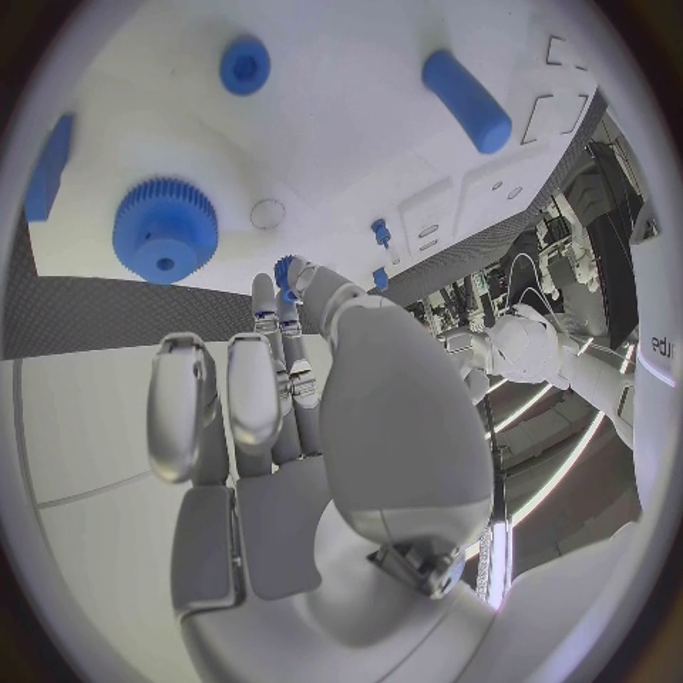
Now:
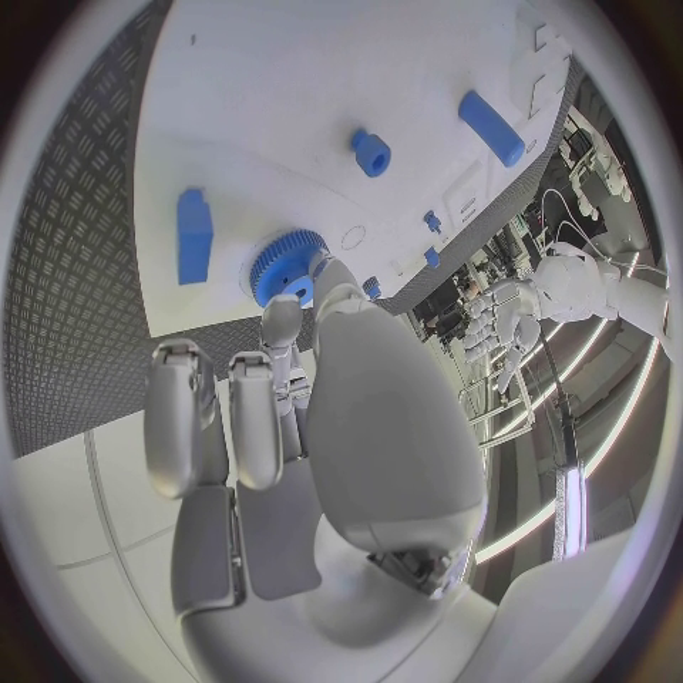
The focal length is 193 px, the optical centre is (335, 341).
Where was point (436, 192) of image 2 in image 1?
[390, 196]
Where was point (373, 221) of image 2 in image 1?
[296, 200]
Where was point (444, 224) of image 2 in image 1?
[397, 242]
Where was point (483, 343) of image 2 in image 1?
hidden
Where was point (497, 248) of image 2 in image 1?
[454, 295]
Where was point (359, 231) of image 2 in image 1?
[275, 208]
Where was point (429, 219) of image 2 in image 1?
[377, 228]
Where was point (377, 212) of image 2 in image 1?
[301, 190]
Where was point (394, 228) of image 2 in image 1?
[329, 222]
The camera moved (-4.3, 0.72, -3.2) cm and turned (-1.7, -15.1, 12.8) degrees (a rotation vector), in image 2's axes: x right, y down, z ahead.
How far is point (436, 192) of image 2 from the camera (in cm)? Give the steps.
Same point in image 1: (390, 196)
Lens distortion: too large to triangulate
Estimated depth ≈ 15.0 cm
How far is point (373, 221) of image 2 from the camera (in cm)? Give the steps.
Same point in image 1: (296, 200)
Lens distortion: too large to triangulate
Estimated depth ≈ 14.5 cm
